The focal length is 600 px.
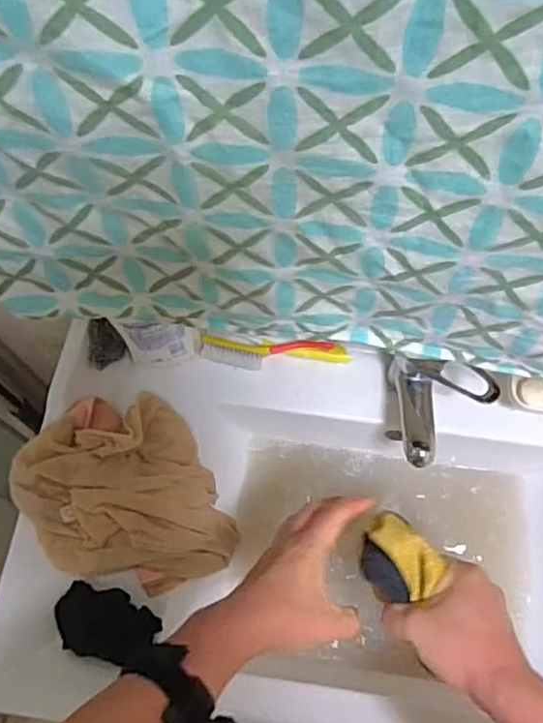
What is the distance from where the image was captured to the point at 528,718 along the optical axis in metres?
0.41

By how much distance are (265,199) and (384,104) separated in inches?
3.38

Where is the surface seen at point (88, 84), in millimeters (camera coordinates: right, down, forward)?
(-78, -119, 256)

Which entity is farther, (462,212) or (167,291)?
(167,291)

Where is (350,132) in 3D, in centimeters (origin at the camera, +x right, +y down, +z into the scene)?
(3.5, -10.3, 26.8)

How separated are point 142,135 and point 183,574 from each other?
522mm

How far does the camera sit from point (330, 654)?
73.1cm

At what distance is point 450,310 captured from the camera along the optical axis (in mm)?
383

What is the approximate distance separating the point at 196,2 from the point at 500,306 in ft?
0.78

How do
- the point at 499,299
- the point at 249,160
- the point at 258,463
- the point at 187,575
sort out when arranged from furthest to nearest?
the point at 258,463, the point at 187,575, the point at 499,299, the point at 249,160

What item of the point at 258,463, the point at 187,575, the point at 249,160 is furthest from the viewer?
the point at 258,463

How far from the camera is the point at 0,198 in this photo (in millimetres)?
343

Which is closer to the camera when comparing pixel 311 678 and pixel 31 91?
pixel 31 91

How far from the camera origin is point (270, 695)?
62.8cm

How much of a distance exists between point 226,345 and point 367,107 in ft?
1.62

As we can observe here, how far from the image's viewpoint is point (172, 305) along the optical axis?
0.42 m

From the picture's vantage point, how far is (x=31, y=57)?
0.25 meters

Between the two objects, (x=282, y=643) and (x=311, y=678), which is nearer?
(x=282, y=643)

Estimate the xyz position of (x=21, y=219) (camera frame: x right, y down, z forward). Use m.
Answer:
(-0.148, -0.085, 0.357)

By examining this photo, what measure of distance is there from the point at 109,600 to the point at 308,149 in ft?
1.72

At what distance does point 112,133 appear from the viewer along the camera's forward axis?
28.0 centimetres

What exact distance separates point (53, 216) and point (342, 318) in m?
0.20

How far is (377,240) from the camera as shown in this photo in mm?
331
